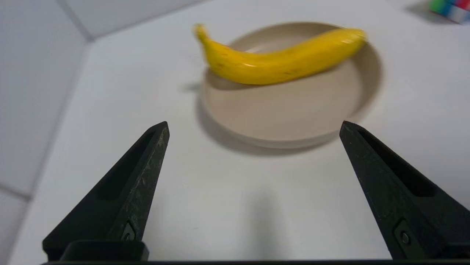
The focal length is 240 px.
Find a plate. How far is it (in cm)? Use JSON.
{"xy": [293, 113], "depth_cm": 27.7}
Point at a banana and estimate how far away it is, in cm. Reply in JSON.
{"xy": [279, 58], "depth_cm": 28.6}
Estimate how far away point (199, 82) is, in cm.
36.0
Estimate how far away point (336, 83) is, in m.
0.286
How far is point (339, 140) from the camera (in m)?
0.244
